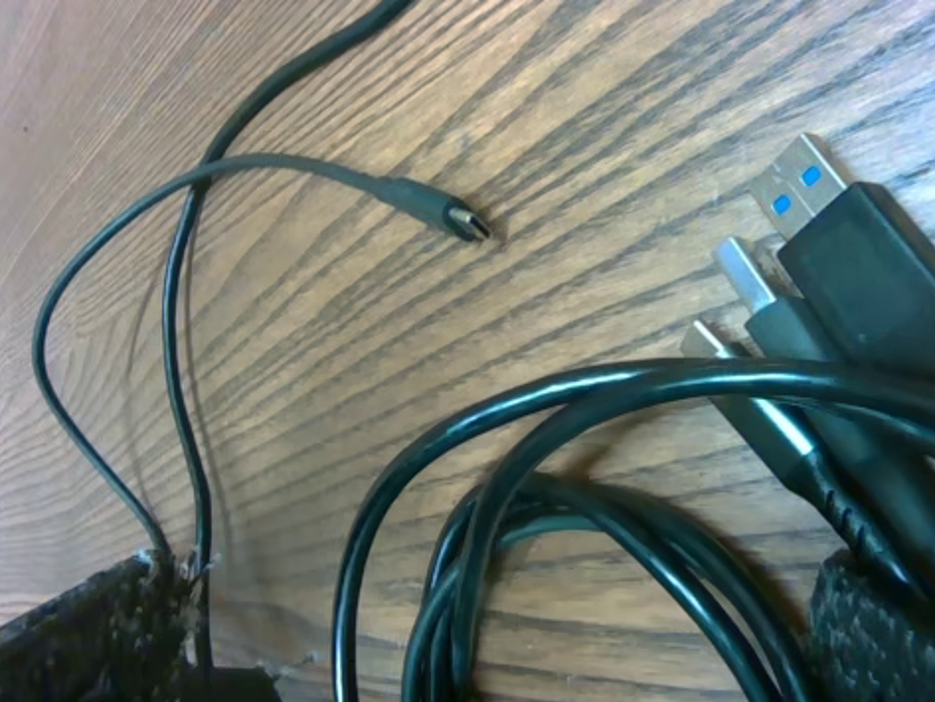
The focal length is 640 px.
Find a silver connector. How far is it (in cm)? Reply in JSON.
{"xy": [797, 186], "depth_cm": 10.3}
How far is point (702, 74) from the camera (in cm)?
11.4
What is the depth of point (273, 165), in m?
0.204
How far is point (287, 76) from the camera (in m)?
0.201
